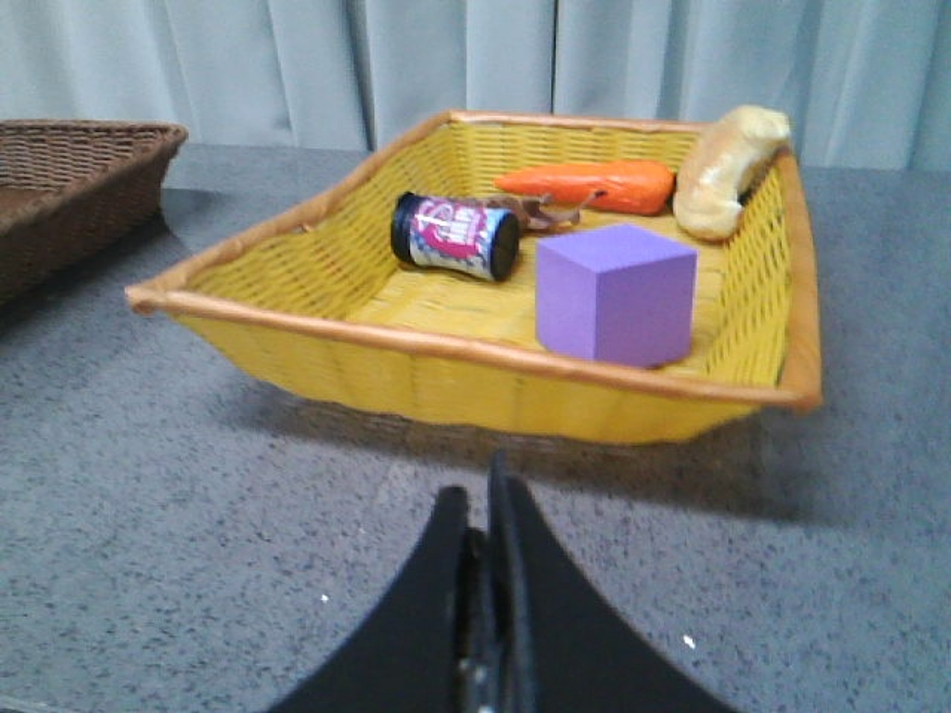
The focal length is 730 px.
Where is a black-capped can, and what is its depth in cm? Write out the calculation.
Location: (437, 230)
Opposite edges: (393, 222), (518, 248)
Size in pixels = sqrt((518 - 393)^2 + (248 - 222)^2) = 128 px
Real size ≈ 8.6 cm
Depth = focal length * real size / size in pixels = 730 * 8.6 / 128 = 49.0 cm
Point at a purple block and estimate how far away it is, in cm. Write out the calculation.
Location: (612, 285)
Opposite edges: (537, 295), (693, 295)
Size in pixels = 693 - 537 = 156 px
Real size ≈ 8.1 cm
Depth = focal length * real size / size in pixels = 730 * 8.1 / 156 = 37.9 cm
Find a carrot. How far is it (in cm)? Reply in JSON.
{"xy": [639, 186], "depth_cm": 56.6}
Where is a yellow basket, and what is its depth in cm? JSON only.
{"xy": [305, 297], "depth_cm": 42.3}
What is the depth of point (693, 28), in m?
0.676
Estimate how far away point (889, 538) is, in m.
0.297
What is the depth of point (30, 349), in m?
0.443
